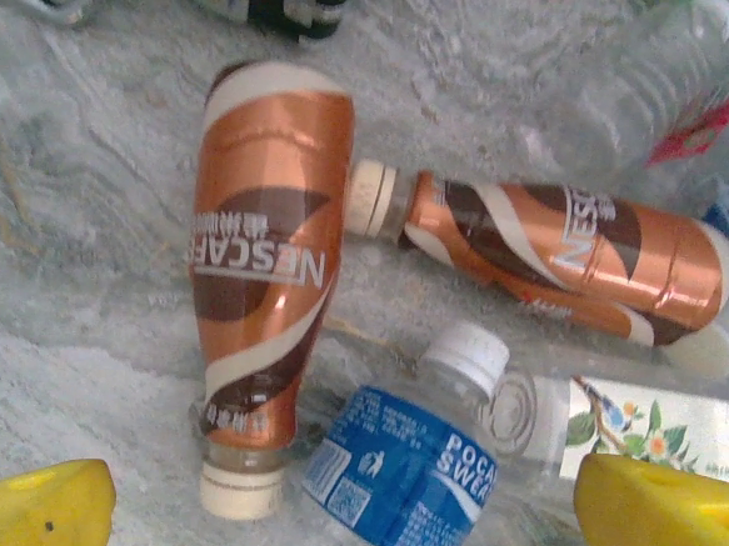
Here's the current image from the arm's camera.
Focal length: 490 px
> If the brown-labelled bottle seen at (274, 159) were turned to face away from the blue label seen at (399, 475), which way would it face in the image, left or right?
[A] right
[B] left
[B] left
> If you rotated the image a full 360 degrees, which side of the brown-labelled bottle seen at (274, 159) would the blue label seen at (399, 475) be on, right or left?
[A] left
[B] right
[B] right
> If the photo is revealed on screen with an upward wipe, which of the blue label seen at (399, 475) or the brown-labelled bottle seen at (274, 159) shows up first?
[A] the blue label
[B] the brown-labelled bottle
[A] the blue label
